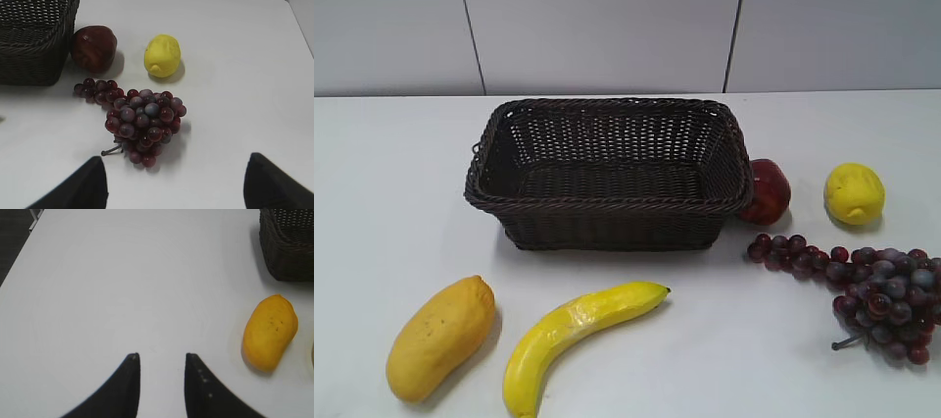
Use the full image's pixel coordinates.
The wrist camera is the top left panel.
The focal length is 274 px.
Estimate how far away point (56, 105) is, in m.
0.43
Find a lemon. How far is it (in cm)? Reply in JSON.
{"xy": [163, 55], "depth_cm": 44.2}
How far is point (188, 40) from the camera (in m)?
0.56
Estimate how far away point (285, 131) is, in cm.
42.8
